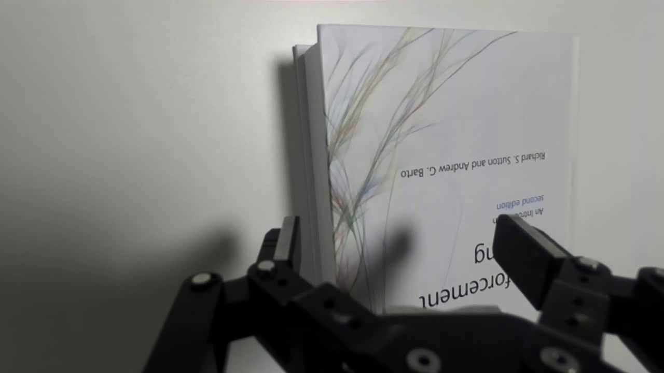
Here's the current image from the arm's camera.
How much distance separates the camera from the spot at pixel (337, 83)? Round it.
7in
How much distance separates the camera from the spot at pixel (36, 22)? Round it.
6in
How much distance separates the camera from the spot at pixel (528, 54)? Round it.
8in
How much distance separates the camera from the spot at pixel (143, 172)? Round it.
7in
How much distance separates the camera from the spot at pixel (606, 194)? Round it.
12in
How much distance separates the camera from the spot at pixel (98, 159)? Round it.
7in
